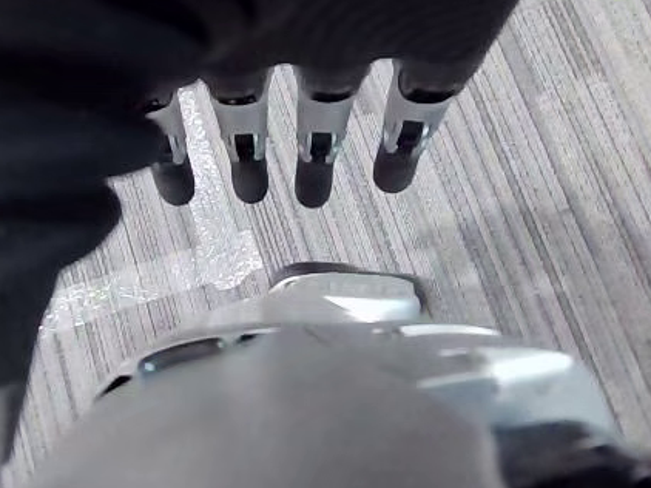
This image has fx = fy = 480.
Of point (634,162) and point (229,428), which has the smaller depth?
The closer one is point (229,428).

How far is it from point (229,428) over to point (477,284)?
I get 49.3 cm.

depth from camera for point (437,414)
The depth is 13.3 cm.

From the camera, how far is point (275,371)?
Depth: 15.3 cm.

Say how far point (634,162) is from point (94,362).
Straight line: 69.1 cm.

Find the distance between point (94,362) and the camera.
It's about 61.9 cm away.

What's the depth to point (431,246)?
Maybe 58.4 cm.

